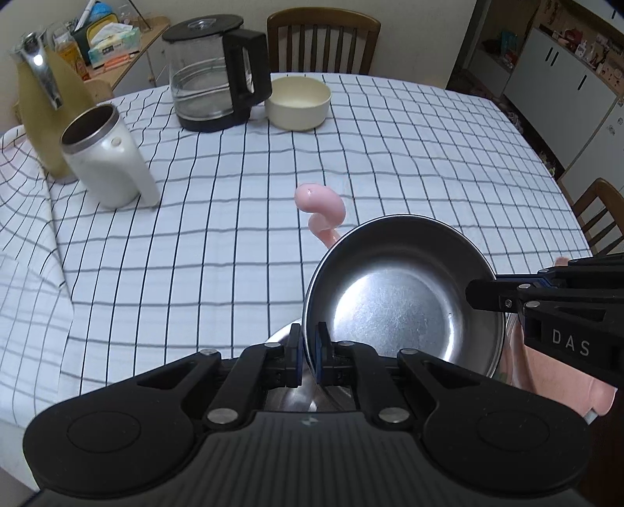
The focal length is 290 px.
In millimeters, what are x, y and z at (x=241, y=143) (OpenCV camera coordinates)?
(-104, -184, 422)

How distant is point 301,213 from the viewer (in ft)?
1.20

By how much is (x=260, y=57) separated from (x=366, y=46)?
93.5 cm

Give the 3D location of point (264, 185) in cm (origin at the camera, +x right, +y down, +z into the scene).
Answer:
(-6.1, -10.2, 38.4)

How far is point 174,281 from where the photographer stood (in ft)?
1.02

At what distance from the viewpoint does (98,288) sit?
296mm

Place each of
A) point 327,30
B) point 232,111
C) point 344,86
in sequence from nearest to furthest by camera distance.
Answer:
point 232,111 < point 344,86 < point 327,30

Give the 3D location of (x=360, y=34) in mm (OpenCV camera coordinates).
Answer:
(212, -934, 921)

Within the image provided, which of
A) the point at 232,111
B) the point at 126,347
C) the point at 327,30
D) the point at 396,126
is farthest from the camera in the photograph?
the point at 327,30

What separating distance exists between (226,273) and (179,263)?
0.204 ft

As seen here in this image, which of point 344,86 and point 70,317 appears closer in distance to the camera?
point 70,317

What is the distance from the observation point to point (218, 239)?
13.37 inches

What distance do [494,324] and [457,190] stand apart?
32.6 centimetres

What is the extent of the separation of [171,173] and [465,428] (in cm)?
44.6

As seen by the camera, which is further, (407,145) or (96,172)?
(407,145)

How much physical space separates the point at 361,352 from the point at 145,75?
98.0cm

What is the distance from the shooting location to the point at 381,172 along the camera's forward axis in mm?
412

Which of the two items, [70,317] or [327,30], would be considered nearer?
[70,317]

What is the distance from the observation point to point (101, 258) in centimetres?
31.6

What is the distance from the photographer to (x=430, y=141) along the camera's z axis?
18.37 inches

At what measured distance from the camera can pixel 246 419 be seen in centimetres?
6.0

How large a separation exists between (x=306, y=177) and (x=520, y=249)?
1.147 ft

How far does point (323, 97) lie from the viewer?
440mm
